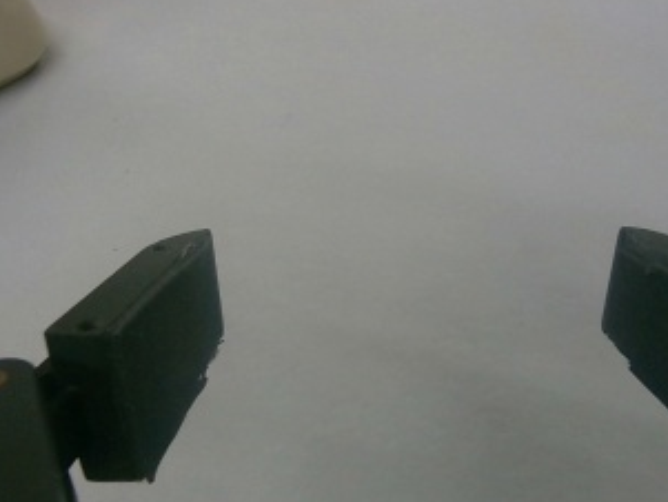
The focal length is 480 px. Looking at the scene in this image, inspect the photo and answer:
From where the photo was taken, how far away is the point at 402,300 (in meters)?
0.149

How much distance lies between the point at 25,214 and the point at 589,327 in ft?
0.652

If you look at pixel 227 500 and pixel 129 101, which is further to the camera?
pixel 129 101

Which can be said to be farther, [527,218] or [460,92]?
[460,92]

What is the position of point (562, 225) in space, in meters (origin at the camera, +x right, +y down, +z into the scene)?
(0.078, -0.009, 0.157)

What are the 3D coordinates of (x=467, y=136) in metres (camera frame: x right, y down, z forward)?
(0.052, -0.044, 0.184)

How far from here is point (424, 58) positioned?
0.693ft

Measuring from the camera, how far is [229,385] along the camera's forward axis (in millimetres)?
141

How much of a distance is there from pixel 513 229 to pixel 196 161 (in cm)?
12.2

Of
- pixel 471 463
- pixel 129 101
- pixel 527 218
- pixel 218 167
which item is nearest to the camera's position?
pixel 471 463

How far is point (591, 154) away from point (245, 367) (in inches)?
5.65

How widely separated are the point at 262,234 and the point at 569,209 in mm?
106

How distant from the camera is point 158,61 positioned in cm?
23.1

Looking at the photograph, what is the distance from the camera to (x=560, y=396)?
12.7 centimetres

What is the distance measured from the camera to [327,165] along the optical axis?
184 mm

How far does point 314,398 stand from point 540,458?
0.062 m

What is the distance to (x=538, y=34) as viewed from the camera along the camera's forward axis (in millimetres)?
212

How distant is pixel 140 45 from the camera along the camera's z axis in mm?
240

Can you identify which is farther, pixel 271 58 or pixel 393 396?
pixel 271 58

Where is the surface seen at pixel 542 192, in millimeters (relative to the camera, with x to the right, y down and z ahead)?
(74, -21, 165)

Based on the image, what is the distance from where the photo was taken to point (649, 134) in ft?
0.571

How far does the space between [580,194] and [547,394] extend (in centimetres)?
7.5

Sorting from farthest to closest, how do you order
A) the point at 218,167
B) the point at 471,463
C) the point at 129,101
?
the point at 129,101 > the point at 218,167 > the point at 471,463
